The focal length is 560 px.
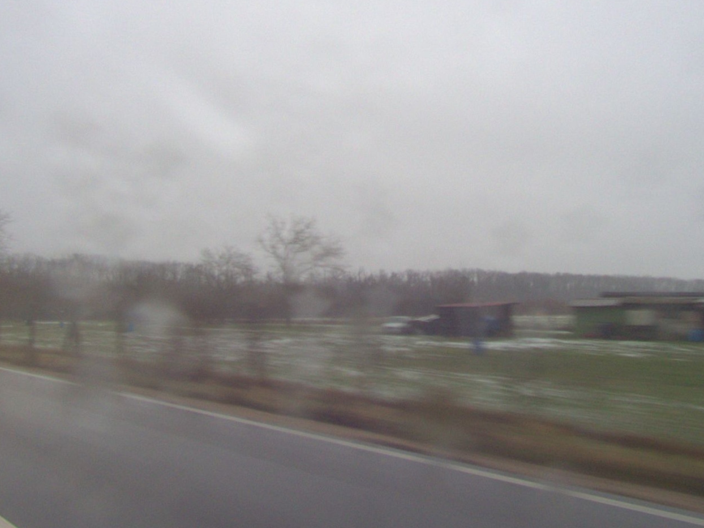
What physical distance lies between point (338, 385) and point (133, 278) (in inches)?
2601

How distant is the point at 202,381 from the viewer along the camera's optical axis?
1476 cm

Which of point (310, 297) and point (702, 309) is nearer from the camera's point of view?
point (702, 309)

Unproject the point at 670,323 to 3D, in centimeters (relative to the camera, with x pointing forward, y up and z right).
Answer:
(3369, -347, 1892)

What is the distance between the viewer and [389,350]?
2999 centimetres

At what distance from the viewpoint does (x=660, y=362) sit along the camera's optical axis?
941 inches

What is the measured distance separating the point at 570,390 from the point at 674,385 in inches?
165

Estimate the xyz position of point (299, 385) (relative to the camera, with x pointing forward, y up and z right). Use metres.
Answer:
(16.43, -3.46, -1.53)

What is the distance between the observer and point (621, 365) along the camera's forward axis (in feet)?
74.3

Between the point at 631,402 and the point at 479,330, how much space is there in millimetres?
23334

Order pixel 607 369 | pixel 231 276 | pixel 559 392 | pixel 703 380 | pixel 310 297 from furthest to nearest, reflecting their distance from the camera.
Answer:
pixel 231 276 > pixel 310 297 > pixel 607 369 > pixel 703 380 > pixel 559 392

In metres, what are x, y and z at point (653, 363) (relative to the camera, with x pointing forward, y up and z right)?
(23.39, -4.01, 12.48)

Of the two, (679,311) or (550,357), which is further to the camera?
(679,311)

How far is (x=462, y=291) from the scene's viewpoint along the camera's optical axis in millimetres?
43557

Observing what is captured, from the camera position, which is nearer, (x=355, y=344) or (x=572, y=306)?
(x=355, y=344)

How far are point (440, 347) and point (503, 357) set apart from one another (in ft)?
24.8

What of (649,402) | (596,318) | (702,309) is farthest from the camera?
(596,318)

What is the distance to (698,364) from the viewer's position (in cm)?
2300

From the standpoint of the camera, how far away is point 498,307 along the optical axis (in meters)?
39.0

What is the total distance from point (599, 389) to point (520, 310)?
7.74 meters

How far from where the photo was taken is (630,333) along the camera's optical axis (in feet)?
115

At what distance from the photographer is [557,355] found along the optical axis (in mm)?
26854

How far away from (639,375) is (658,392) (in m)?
4.64
